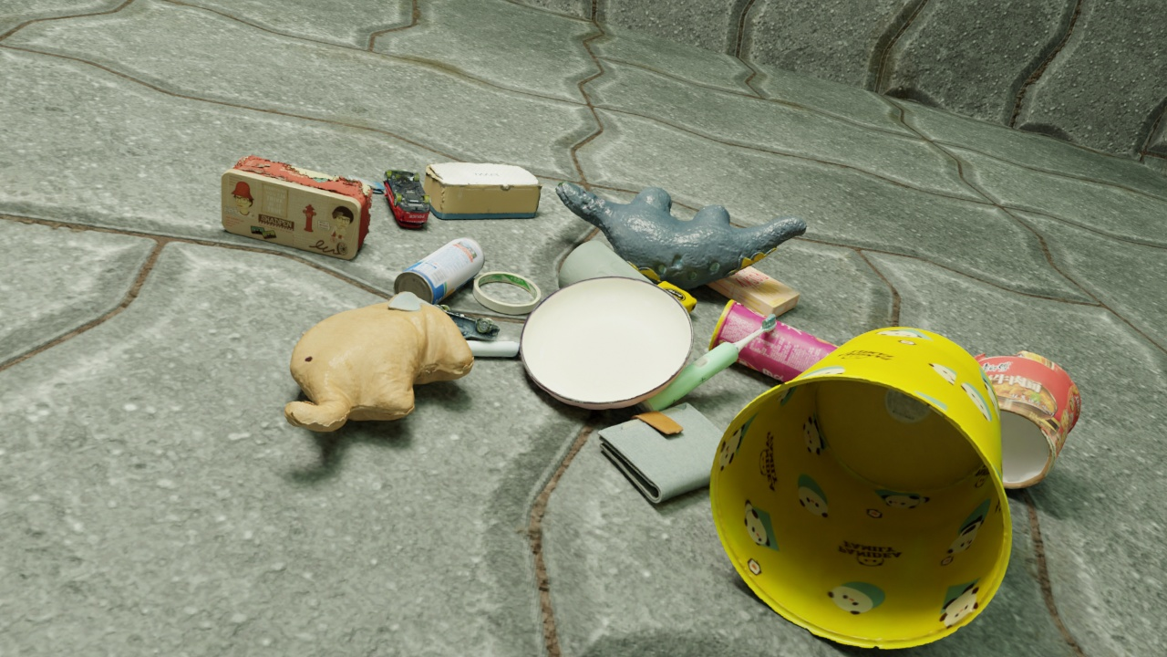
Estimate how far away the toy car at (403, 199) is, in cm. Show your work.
Opposite edges: (394, 169), (418, 228)
Physical span ~ 9.0 cm
Span in the image = sqrt((418 - 394)**2 + (228 - 169)**2) = 64 px
Focal length ~ 840 px
Depth = focal length * physical span / span in the image = 840 * 9.0 / 64 = 118.1 cm
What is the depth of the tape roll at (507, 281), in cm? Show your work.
Opposite edges: (472, 287), (541, 298)
Physical span ~ 8.7 cm
Span in the image = sqrt((541 - 472)**2 + (298 - 287)**2) = 70 px
Depth = focal length * physical span / span in the image = 840 * 8.7 / 70 = 104.4 cm
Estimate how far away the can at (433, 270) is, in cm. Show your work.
Opposite edges: (394, 293), (477, 241)
Physical span ~ 11.8 cm
Span in the image = sqrt((477 - 394)**2 + (293 - 241)**2) = 98 px
Depth = focal length * physical span / span in the image = 840 * 11.8 / 98 = 101.1 cm
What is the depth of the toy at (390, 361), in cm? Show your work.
Opposite edges: (284, 411), (471, 350)
Physical span ~ 18.7 cm
Span in the image = sqrt((471 - 284)**2 + (411 - 350)**2) = 197 px
Depth = focal length * physical span / span in the image = 840 * 18.7 / 197 = 79.7 cm
